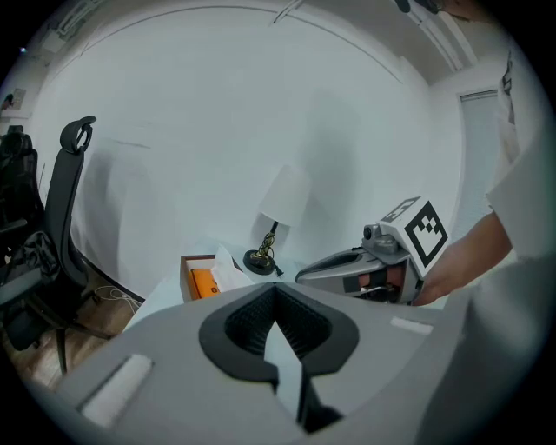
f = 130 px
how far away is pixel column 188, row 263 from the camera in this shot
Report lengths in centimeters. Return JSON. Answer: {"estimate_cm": 25.5}
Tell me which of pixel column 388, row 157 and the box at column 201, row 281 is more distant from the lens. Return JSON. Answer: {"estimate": "pixel column 388, row 157"}
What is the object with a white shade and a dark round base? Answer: A table lamp
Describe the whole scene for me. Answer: A wide-angle view shows a pale table against a plain white wall, with a lamp and an open box on it. A person's arm comes in from the right with a handheld gripper that carries a black-and-white marker cube. Black office chairs stand on the left, and part of the camera's own gripper fills the foreground.
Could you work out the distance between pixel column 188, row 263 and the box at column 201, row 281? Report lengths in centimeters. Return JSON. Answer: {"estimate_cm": 6.1}
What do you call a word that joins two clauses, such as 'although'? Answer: A conjunction
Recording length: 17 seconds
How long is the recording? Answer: The recording is 17 seconds long.
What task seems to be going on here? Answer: Handling tabletop items with handheld grippers
